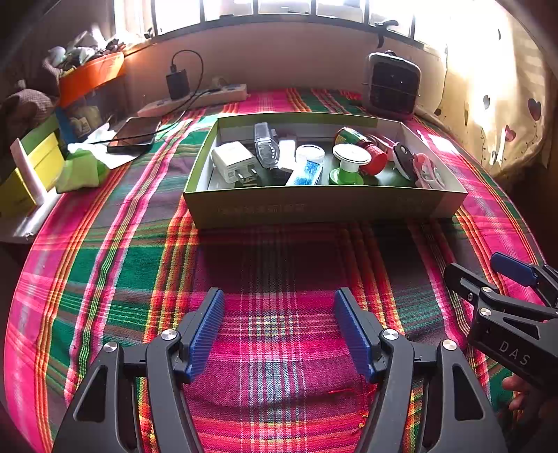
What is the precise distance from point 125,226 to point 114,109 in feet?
1.715

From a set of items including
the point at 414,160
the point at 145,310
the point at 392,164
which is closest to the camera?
the point at 145,310

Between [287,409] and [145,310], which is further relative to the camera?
[145,310]

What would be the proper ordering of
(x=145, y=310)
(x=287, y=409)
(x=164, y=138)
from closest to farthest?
(x=287, y=409), (x=145, y=310), (x=164, y=138)

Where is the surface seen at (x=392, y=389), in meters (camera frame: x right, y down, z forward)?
(0.034, 0.046, 0.045)

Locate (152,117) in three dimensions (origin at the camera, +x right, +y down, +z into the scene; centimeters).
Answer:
(-25.4, -24.0, 32.9)

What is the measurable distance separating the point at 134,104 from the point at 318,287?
71.2 cm

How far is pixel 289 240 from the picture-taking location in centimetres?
15.2

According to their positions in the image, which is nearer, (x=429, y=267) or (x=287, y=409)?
(x=287, y=409)

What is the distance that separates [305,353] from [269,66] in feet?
1.930

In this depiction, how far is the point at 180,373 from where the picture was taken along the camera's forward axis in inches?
2.30

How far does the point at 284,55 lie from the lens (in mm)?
396

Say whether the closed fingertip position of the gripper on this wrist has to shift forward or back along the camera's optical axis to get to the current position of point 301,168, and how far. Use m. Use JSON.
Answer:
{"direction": "forward", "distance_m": 0.044}

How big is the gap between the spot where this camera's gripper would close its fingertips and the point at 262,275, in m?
0.015

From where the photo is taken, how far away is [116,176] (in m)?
0.222

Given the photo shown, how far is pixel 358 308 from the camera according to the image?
0.091 m

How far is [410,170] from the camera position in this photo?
187 millimetres

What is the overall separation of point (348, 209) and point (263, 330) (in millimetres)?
101

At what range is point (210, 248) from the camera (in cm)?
14.8

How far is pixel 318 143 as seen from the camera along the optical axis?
0.239 m

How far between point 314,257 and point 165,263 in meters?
0.106

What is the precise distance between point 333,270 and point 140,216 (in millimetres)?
173

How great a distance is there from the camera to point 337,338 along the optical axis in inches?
4.28

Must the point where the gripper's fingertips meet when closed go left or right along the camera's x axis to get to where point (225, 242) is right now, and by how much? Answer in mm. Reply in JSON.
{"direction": "left", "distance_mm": 38}

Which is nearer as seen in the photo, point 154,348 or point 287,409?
point 154,348

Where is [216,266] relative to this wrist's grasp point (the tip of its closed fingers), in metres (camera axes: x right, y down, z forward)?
(-0.041, -0.015, 0.009)

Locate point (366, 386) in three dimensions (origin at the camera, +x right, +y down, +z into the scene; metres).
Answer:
(0.047, 0.080, 0.087)
